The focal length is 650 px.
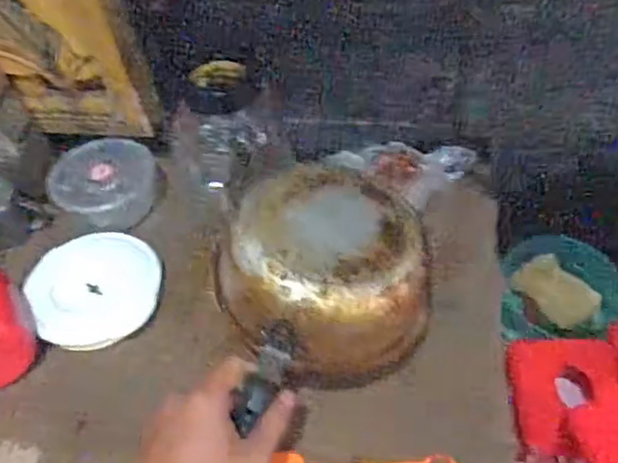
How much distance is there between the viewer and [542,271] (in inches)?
33.59

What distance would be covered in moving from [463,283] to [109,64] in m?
0.44

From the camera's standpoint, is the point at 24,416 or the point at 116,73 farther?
the point at 116,73

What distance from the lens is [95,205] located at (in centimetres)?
73.0

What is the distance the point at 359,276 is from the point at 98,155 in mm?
379

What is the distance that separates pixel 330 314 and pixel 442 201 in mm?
288

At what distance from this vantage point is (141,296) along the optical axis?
2.152 ft

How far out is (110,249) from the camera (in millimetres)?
686

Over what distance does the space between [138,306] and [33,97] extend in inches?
10.58

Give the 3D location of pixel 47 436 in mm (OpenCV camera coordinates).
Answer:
(-233, 183, 582)

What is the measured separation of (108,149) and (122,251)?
0.421 ft

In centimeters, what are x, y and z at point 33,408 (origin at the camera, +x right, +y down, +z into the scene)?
(-25.2, 16.2, 59.7)

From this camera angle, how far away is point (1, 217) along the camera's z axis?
70.9 centimetres

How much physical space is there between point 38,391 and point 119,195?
0.23m

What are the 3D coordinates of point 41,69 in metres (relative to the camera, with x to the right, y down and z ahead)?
(-0.288, -0.174, 0.702)

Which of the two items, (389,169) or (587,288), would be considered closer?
(389,169)

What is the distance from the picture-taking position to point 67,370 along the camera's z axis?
0.61m

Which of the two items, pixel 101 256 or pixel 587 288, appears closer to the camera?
pixel 101 256

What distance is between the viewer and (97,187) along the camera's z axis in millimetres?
731

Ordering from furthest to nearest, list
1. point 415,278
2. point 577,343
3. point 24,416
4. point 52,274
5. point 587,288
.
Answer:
point 587,288 > point 577,343 > point 52,274 > point 24,416 > point 415,278

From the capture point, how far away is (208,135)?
2.139ft

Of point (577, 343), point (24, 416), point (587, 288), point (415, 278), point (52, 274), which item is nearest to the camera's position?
point (415, 278)

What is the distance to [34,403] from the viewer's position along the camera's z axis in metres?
0.60
